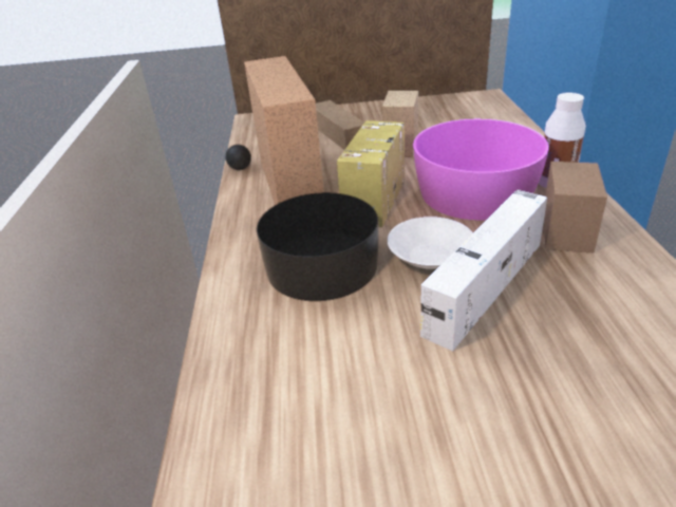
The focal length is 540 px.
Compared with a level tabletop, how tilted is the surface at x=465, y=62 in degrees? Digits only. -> 90
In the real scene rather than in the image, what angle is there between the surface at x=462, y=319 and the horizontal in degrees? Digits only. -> 90
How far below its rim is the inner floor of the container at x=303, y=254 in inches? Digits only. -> 2.1
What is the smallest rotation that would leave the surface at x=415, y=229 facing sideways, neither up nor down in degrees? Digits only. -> 46
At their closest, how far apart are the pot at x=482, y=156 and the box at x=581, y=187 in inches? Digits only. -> 0.5
